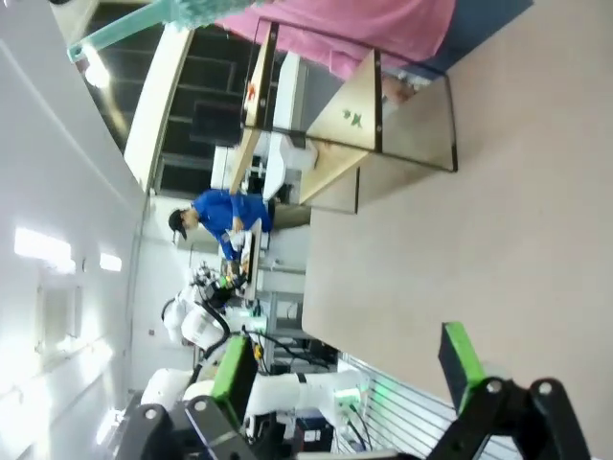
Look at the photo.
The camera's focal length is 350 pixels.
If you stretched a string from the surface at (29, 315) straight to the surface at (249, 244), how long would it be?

1856 millimeters.

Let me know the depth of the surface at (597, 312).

266 millimeters.

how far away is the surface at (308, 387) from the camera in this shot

991 millimeters.

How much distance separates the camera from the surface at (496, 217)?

440 millimeters.

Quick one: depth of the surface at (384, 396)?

865 millimeters.

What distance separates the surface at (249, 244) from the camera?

2451 millimeters.

